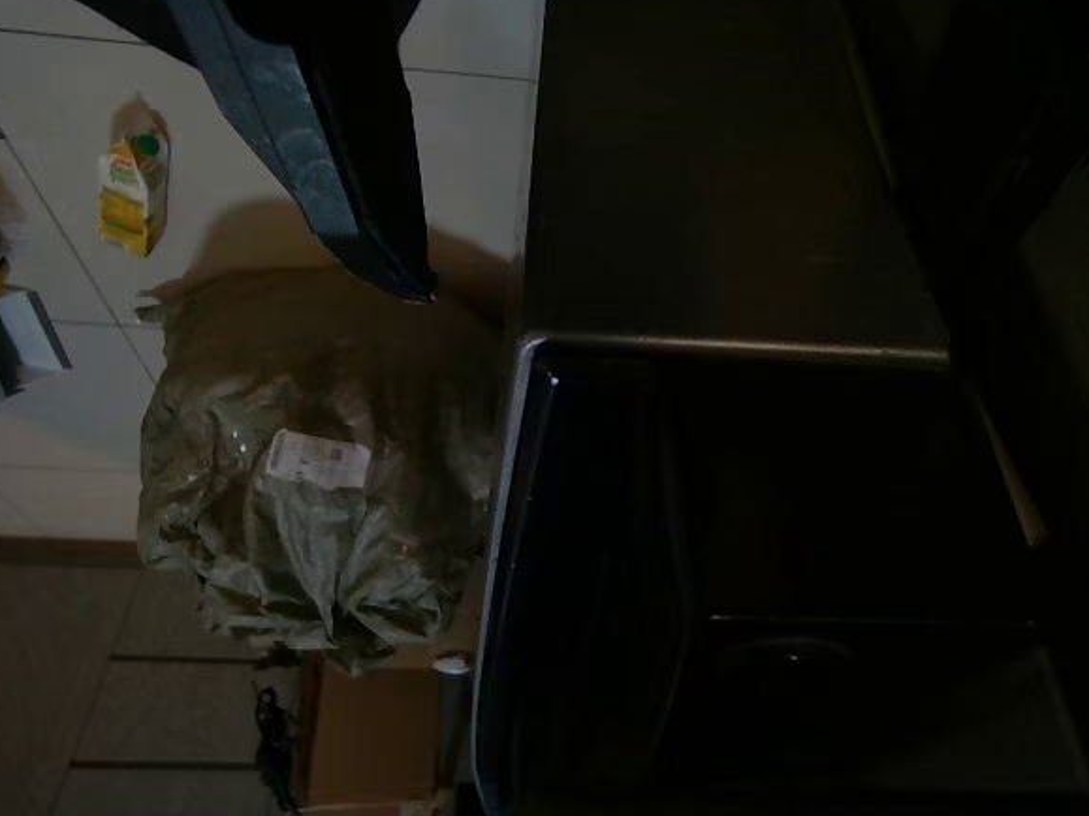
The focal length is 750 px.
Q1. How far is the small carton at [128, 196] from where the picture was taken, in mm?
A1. 965

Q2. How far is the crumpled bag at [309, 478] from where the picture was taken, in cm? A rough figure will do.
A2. 95

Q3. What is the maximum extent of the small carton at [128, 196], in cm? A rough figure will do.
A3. 21

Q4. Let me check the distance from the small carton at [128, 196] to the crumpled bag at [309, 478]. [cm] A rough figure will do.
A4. 44

